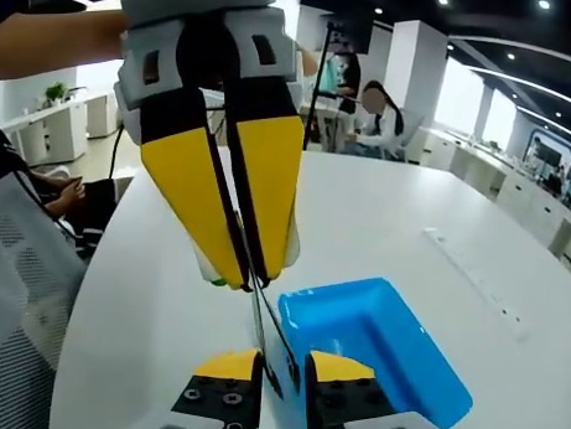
Between the container located at x=383, y=341 and the point at x=372, y=155, which is at greater depth? Answer: The point at x=372, y=155.
In terms of distance from the camera, by what margin does the point at x=356, y=248 exceed the point at x=348, y=402? No need to be exact. Answer: 0.33m.
depth of the point at x=486, y=134 relative to the point at x=374, y=128, how much more
No need to be exact. Answer: 2.02m.
Please determine whether the point at x=263, y=163 is closer to the camera than the point at x=208, y=342. Answer: Yes.
